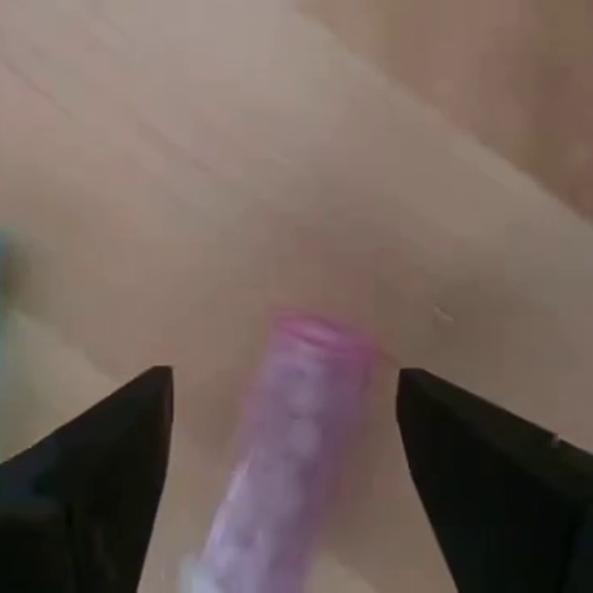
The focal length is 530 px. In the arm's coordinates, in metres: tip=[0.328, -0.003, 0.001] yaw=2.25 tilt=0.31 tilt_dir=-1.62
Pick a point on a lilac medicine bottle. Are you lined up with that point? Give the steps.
Lilac medicine bottle: pixel (292, 435)
Going straight down, the gripper lands at: (294, 378)
Error right in the picture ~ 0.000 m
Error up in the picture ~ -0.013 m
Picture right, in the arm's axes = (cos(yaw), sin(yaw)) = (cos(2.25), sin(2.25)) = (-0.628, 0.778)
Picture up, in the arm's axes = (-sin(yaw), cos(yaw)) = (-0.778, -0.628)
Move = error right * picture right + error up * picture up = 0.000 * (-0.628, 0.778) + (-0.013) * (-0.778, -0.628) = (0.010, 0.008) m
Target = tip + move = (0.328, -0.003) + (0.010, 0.008) = (0.338, 0.005) m
Length of the move = sqrt(0.010**2 + 0.008**2) = 0.013 m
Lined up (within 0.02 m)? 0.013 < 0.02, so yes
